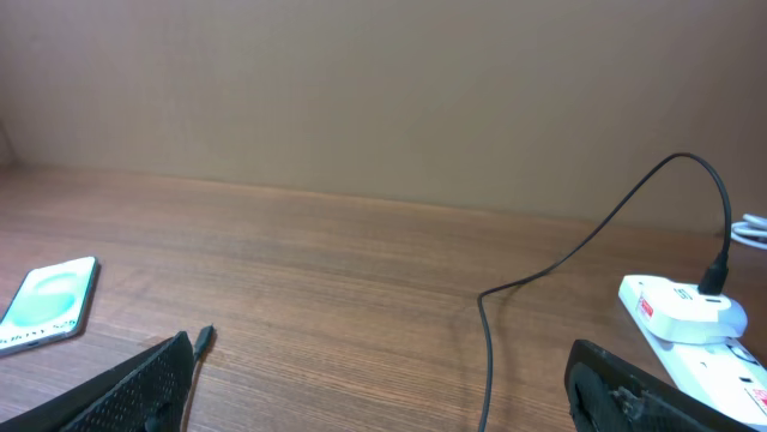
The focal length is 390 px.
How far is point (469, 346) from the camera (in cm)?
35.0
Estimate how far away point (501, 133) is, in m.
0.564
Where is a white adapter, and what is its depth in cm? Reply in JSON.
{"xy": [690, 325], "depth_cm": 30.5}
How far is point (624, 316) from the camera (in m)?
0.385
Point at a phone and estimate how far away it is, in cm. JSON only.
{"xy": [43, 318], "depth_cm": 37.3}
